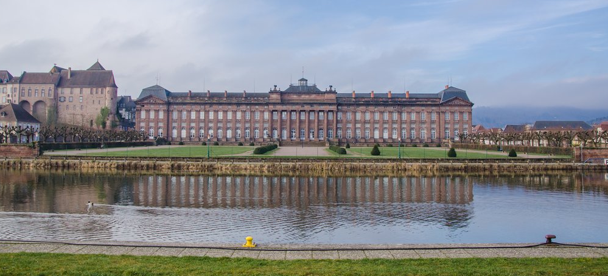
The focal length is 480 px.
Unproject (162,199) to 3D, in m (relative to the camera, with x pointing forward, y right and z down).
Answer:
(24.52, -7.15, 3.13)

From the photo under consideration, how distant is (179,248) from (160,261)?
52.6 inches

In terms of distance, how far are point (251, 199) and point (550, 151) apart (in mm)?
46827

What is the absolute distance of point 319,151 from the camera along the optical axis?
63292 millimetres

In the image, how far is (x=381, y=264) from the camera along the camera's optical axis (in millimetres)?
9855

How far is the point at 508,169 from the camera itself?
4410 centimetres

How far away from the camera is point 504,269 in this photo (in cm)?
941

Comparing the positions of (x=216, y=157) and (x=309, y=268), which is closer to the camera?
(x=309, y=268)

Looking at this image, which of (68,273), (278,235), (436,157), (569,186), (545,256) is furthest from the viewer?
(436,157)

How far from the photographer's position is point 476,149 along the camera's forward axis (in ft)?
232

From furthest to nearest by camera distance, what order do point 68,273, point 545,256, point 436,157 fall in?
point 436,157 → point 545,256 → point 68,273

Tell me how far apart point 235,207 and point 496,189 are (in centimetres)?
1732

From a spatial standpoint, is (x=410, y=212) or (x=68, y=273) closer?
(x=68, y=273)

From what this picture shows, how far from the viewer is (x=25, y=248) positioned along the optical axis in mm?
10916

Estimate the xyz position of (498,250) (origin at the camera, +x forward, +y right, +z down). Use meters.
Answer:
(11.22, 4.49, 2.61)

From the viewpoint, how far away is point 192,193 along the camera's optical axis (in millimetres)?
27254

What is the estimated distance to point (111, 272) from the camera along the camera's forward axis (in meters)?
8.84

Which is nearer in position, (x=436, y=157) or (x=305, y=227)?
(x=305, y=227)

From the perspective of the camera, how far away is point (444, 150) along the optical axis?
7063cm

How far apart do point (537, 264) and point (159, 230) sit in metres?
12.0

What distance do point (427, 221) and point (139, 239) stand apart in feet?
35.2

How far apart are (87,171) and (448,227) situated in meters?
32.7

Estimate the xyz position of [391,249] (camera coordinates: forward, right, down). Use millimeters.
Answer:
(11458, 2070, 2640)
